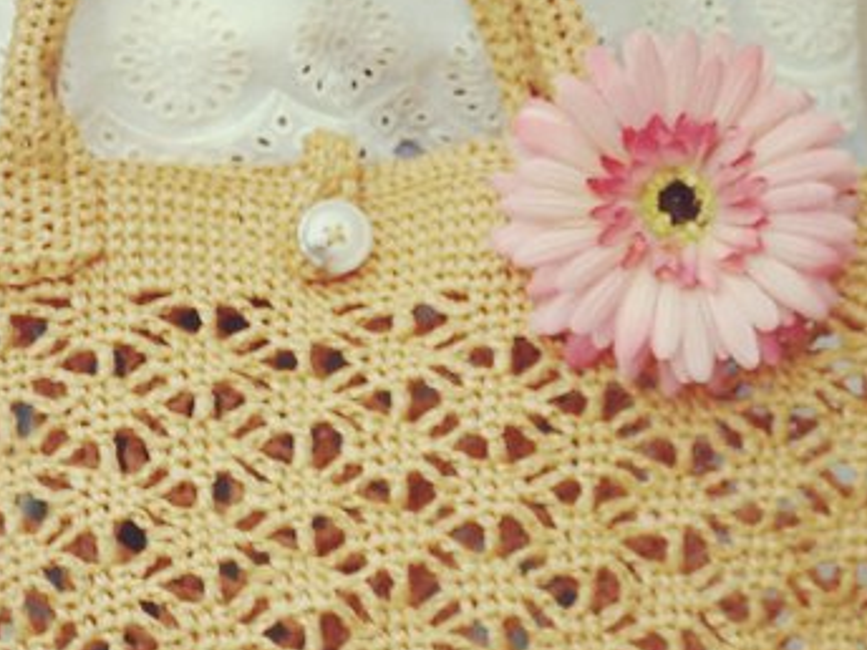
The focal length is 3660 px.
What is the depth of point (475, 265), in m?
1.033
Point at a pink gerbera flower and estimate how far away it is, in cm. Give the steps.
Location: (679, 210)
Opposite edges: (510, 132), (832, 283)
Size in pixels = sqrt((832 - 510)**2 + (283 - 132)**2) = 356 px
Real size ~ 10.0 cm
Distance from the camera = focal length * real size / size in pixels = 3660 * 10.0 / 356 = 102.8 cm
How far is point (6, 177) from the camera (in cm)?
101.1
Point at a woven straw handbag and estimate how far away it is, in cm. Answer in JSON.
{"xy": [288, 563], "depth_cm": 101.4}
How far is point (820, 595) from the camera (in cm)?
105.8
